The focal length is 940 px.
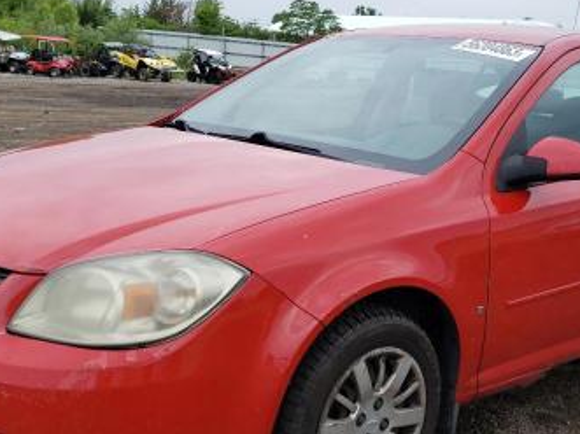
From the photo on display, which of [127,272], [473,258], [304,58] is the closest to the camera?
[127,272]

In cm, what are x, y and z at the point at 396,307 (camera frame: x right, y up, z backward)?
(34, -29, -296)

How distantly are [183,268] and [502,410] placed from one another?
198 cm

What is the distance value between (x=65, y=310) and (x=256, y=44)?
5560 centimetres

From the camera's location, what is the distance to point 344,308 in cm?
268

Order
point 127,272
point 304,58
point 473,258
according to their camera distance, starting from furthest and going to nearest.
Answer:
point 304,58
point 473,258
point 127,272

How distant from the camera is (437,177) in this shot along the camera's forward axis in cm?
306

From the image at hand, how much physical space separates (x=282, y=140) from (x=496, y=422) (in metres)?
1.46

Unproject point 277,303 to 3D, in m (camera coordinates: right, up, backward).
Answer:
(-0.03, -0.24, -2.55)

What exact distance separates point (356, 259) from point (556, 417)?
165 centimetres

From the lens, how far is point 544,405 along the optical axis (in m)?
4.00

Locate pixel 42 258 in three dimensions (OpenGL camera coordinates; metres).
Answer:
(-0.66, -0.11, -2.57)

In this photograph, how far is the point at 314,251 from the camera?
8.71ft

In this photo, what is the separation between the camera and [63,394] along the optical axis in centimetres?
237

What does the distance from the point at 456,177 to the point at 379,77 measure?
0.79 metres

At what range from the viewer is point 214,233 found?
2.58 m

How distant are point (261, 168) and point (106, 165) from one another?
0.55 meters

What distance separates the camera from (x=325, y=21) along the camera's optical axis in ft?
229

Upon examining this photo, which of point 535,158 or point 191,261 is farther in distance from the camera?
point 535,158

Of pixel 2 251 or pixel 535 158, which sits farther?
pixel 535 158

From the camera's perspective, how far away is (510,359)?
335 centimetres

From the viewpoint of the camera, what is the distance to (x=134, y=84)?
37.7 meters

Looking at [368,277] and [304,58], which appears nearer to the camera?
[368,277]
